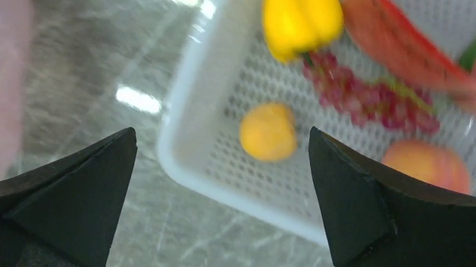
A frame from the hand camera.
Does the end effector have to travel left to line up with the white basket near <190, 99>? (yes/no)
yes
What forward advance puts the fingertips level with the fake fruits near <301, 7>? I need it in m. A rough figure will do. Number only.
0.16
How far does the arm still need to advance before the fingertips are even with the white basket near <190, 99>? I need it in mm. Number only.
88
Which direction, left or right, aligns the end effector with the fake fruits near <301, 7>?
right
